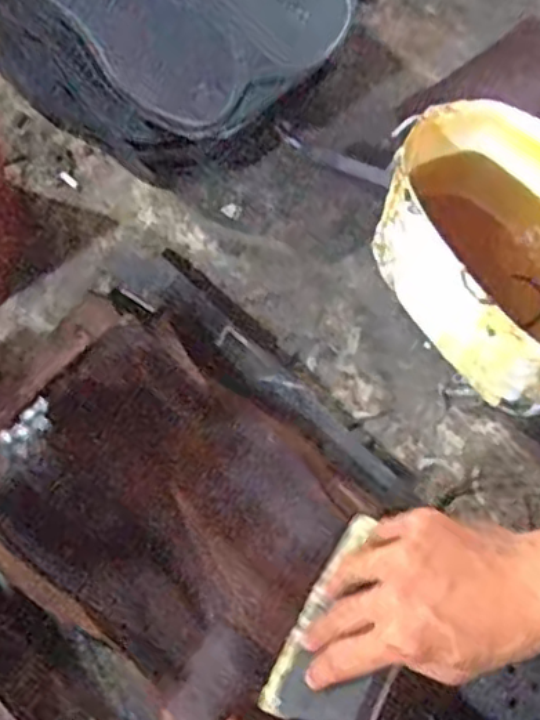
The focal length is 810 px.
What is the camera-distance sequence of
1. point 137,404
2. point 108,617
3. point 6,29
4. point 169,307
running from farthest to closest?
point 6,29, point 169,307, point 137,404, point 108,617

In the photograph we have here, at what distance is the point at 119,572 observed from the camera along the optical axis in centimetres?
53.9

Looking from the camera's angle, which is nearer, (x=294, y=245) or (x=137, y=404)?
(x=137, y=404)

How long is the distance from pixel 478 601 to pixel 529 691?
0.14 metres

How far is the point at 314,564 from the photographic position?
1.781 feet

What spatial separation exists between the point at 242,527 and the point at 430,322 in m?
0.21

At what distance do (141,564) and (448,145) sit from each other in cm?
38.6

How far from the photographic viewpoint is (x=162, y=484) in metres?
0.56

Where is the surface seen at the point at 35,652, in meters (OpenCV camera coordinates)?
(-0.166, 0.207, 0.554)

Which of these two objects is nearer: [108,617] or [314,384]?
[108,617]

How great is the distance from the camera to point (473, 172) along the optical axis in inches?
24.20

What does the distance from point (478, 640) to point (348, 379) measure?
26.2 centimetres

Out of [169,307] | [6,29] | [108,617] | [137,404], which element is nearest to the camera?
[108,617]

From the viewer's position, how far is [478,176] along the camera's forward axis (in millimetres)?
615

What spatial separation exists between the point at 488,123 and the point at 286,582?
1.137 ft

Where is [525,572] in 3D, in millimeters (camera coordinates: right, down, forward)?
(133, 111, 417)

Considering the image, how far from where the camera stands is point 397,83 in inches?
29.75

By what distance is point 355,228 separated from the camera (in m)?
0.69

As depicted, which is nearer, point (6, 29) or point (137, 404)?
point (137, 404)

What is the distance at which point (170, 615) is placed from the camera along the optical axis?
527 mm

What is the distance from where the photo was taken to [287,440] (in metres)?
0.59

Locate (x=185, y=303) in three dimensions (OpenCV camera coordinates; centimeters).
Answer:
(-6.7, -4.4, 64.6)

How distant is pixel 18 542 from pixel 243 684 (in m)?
0.18
